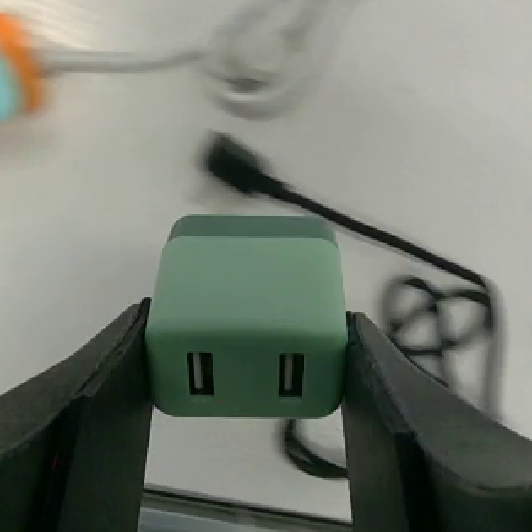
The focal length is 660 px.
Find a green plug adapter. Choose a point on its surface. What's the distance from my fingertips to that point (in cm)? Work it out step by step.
Where the fingertips would meet: pixel (253, 324), depth ≈ 14.9 cm
Green plug adapter: pixel (245, 321), depth ≈ 12.7 cm
Forward = object depth − fingertip depth = 12.7 − 14.9 = -2.2 cm
Right of the fingertips ≈ -0.1 cm
Down from the fingertips ≈ -0.3 cm
Total distance = √(forward² + right² + down²) = √((-2.2)² + (-0.1)² + (-0.3)²) = 2.2 cm
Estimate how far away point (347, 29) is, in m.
0.401
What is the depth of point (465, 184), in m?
0.445
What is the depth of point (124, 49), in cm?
36.1
